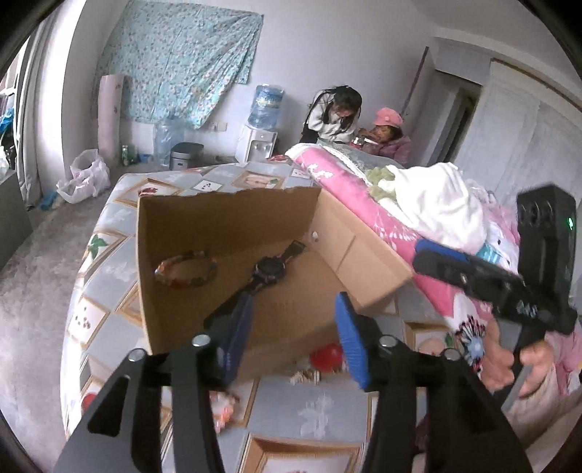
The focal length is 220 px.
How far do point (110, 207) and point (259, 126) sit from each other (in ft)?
5.291

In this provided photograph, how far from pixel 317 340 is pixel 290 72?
83.62 inches

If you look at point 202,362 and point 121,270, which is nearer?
point 202,362

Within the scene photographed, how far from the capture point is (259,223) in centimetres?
36.5

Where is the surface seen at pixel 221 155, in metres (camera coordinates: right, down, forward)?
(-0.657, -0.842, 1.911)

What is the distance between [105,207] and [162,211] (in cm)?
25.7

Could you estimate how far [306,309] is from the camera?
315mm

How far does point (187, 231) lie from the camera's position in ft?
0.980

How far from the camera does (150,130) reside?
1.424 metres

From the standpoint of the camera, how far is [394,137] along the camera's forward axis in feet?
4.560

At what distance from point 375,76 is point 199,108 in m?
1.814

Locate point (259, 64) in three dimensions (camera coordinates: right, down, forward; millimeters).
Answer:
(-274, -1542, 1429)

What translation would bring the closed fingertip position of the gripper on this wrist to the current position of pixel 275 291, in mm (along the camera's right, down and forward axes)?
(-24, 34, 194)

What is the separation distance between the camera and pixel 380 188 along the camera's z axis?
0.624m

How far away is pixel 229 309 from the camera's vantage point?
27.6 centimetres

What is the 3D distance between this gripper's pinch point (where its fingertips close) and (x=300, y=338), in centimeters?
5.2

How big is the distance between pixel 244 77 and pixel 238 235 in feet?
5.999

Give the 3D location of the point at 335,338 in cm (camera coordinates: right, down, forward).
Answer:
(5.3, 11.2, 25.0)

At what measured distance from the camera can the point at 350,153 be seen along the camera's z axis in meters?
0.831

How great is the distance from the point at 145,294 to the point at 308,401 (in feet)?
0.675

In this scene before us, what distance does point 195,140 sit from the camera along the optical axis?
170.3 centimetres

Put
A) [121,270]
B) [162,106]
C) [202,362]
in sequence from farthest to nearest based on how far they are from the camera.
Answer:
[162,106]
[121,270]
[202,362]

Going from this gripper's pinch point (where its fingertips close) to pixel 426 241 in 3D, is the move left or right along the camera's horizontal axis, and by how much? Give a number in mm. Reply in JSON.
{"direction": "right", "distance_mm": 140}

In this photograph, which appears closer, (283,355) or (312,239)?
(283,355)

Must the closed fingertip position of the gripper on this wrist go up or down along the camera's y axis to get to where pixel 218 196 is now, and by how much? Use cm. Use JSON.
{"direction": "up", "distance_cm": 10.2}

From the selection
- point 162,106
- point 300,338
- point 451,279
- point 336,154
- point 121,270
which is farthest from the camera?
point 162,106

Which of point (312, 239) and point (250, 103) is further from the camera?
point (250, 103)
